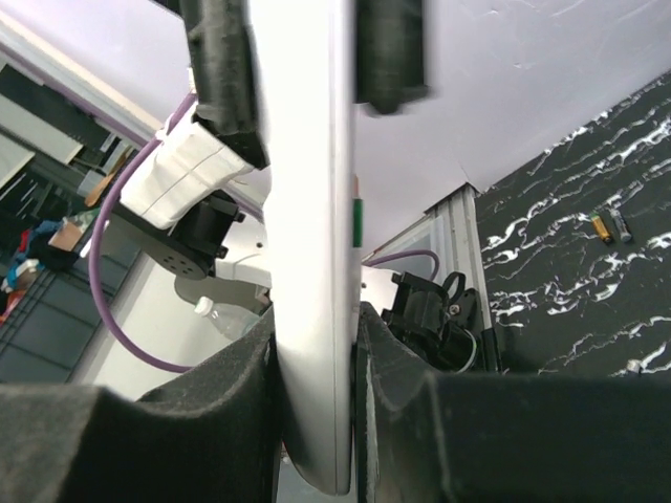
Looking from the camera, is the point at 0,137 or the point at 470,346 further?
the point at 0,137

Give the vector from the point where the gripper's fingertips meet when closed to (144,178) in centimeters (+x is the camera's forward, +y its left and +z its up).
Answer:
(23.7, 15.7, 8.1)

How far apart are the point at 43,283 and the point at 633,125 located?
2353mm

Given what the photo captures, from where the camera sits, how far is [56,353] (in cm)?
200.8

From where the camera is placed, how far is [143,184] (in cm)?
39.2

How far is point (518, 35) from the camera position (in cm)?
58.7

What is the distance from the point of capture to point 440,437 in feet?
0.130

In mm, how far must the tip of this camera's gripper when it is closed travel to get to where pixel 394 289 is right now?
358

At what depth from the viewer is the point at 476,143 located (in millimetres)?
706

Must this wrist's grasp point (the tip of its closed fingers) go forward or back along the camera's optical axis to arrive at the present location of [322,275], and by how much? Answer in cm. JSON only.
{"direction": "back", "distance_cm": 5.2}

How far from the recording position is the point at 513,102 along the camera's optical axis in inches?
25.64

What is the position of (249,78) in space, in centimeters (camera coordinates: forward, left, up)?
(8.4, 1.6, 3.2)

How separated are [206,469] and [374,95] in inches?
2.64

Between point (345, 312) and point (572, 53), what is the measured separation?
2.116 feet

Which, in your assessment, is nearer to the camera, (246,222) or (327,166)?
(327,166)

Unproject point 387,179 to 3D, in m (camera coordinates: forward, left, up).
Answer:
(0.777, -0.089, 0.122)

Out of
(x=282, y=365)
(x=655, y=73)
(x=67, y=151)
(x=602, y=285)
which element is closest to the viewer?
(x=282, y=365)

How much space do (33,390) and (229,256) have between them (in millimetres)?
451

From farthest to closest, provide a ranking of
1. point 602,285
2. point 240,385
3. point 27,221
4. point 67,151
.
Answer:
1. point 67,151
2. point 27,221
3. point 602,285
4. point 240,385

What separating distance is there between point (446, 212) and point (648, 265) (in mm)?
364

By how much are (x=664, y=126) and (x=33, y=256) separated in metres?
2.497

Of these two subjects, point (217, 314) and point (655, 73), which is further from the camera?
point (217, 314)

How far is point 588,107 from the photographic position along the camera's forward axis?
63.4 cm

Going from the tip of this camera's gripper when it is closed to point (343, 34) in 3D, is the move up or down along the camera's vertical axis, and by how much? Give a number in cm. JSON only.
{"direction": "up", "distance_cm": 5.8}

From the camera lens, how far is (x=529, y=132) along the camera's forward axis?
2.235 feet

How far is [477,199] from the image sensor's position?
0.736 m

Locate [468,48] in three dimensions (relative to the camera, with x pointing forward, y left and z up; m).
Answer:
(0.607, -0.178, 0.272)
